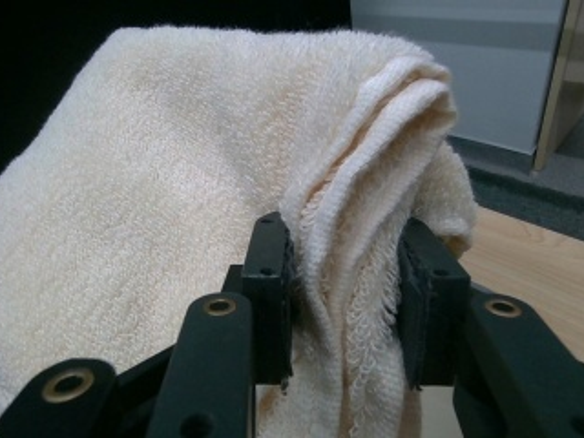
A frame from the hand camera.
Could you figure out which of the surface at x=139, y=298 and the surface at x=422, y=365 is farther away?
surface at x=139, y=298
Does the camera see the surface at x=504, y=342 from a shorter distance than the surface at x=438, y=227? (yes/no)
Yes.
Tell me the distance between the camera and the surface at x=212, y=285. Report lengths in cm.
11.5
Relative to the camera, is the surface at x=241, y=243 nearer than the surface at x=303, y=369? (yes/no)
No.
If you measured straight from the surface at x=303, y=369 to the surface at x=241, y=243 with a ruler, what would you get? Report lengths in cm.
4.0
